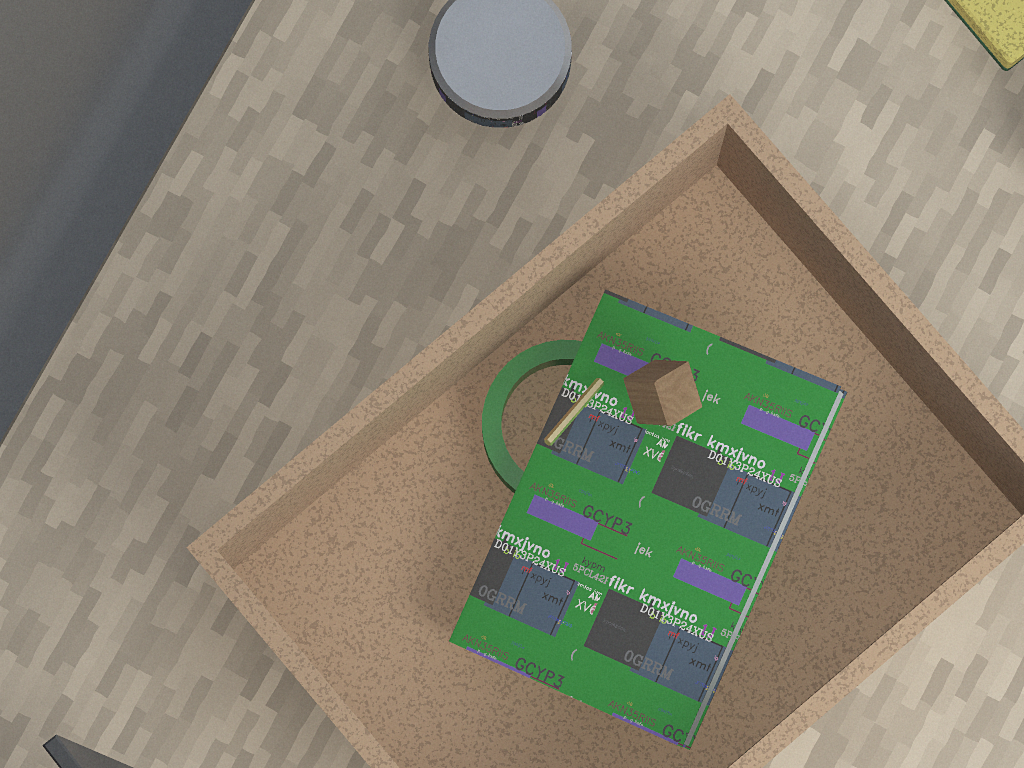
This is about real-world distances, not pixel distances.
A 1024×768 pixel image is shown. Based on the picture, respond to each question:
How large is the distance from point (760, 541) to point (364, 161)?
1.119 ft

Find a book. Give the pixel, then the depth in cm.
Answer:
[648,524], 213.9 cm

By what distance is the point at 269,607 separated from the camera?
219.6cm

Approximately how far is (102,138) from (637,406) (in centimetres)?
37.0

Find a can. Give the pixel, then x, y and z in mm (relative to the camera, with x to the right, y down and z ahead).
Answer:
[500, 59], at (-7, -192, 2211)

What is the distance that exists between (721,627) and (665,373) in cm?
14.7

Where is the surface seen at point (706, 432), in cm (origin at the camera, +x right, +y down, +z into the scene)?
(11.1, 2.8, 213.8)

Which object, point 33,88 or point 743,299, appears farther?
point 743,299

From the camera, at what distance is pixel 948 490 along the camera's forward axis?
2206mm

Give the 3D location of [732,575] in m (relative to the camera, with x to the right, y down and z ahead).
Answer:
(0.125, 0.109, 2.119)

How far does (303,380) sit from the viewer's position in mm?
2219

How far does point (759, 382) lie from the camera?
213.5 centimetres

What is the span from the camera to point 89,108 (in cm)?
215.7

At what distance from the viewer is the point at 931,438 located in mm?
2211

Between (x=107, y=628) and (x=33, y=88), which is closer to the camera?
(x=33, y=88)

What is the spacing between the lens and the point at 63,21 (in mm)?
1990

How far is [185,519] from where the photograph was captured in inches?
86.89

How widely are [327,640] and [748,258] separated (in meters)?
0.337

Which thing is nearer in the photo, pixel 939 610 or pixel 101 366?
pixel 939 610
